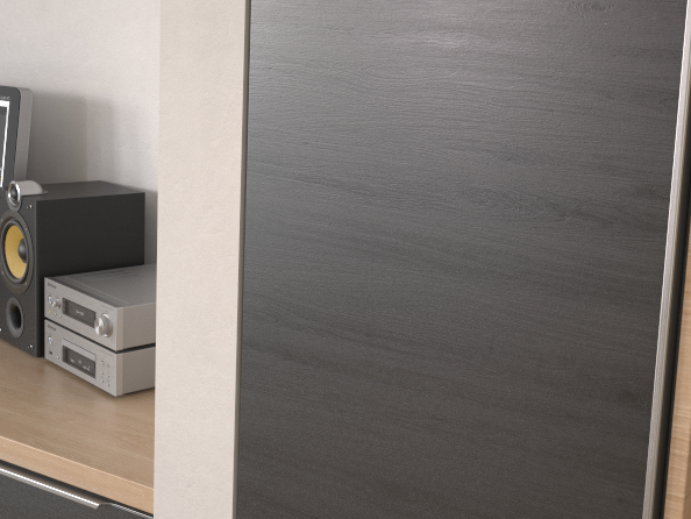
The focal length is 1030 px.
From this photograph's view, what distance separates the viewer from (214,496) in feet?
5.00

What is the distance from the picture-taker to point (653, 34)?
106cm

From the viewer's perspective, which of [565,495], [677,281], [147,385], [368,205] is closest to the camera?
[677,281]

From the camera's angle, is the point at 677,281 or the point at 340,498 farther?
the point at 340,498

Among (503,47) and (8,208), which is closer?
(503,47)

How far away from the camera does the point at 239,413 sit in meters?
1.49

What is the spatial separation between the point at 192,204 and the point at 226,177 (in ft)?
0.24

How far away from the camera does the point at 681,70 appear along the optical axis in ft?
3.46

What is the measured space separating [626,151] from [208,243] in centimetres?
62

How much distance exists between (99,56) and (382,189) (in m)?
1.28

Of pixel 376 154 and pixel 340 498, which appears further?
pixel 340 498

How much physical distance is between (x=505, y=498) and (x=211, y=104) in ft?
2.12

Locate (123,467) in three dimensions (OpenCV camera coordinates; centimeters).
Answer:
(-34, 32, 167)

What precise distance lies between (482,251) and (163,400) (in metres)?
0.58

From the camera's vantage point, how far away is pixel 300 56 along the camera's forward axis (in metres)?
1.32

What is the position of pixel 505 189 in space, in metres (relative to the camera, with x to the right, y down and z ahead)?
(0.19, -0.08, 1.19)

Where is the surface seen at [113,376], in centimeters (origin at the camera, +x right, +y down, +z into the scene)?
(-42, 21, 195)

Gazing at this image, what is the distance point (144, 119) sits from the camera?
7.59 ft

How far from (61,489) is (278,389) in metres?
0.48

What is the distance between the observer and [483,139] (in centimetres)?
120

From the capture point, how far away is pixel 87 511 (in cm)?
169

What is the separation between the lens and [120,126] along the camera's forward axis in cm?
236

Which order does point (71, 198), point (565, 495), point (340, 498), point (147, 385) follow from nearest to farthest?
point (565, 495) < point (340, 498) < point (147, 385) < point (71, 198)
